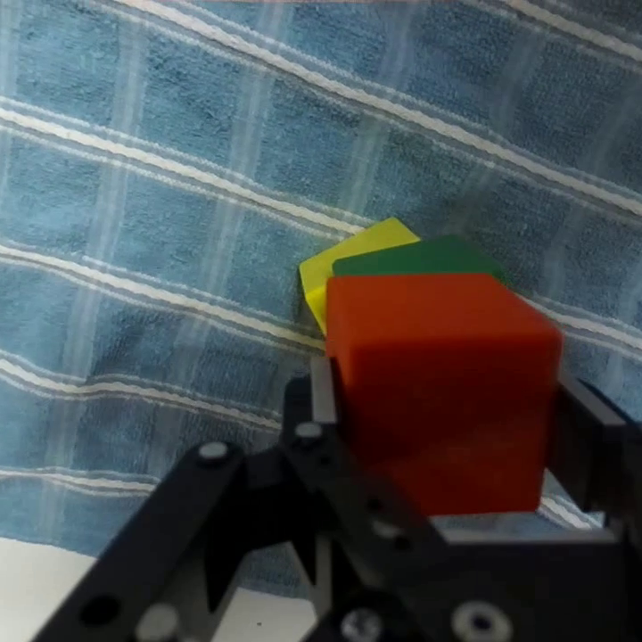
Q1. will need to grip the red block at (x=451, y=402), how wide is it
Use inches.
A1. approximately 2.0 in

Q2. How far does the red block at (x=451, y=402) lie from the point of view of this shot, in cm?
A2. approximately 14.2 cm

